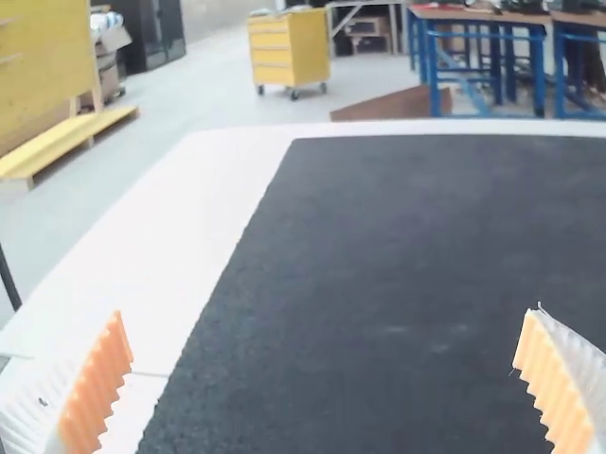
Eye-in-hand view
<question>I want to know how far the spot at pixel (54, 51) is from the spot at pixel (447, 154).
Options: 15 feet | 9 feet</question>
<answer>15 feet</answer>
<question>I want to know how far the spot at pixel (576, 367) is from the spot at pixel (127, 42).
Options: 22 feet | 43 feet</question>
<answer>22 feet</answer>
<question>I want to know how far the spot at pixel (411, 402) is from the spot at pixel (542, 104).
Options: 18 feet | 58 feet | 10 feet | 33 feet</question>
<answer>10 feet</answer>
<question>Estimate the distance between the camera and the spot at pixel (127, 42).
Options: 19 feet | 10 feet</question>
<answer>19 feet</answer>
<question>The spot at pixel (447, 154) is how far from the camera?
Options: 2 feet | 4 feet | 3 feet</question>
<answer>3 feet</answer>
